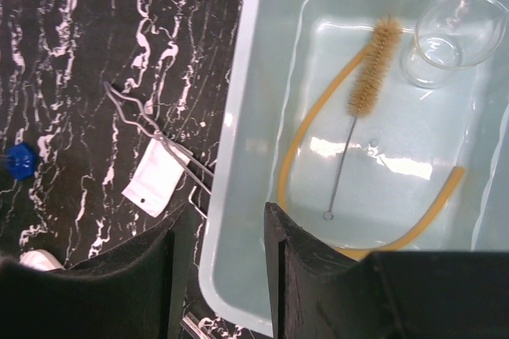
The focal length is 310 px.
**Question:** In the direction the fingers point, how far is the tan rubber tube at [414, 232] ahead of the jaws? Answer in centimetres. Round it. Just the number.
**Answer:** 6

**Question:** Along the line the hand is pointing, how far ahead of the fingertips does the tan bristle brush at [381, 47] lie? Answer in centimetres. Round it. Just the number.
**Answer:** 19

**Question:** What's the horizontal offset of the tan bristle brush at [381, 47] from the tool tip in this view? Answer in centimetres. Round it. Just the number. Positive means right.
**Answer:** 14

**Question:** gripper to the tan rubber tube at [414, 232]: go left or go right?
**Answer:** right

